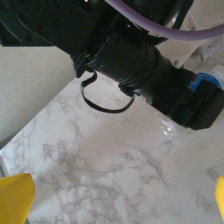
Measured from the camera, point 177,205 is 254 mm away.
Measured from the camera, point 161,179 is 289 mm away.
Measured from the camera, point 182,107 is 221 mm away.
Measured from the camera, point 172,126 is 338 mm away.
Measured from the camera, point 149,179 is 298 mm away.
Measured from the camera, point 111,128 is 421 mm away.
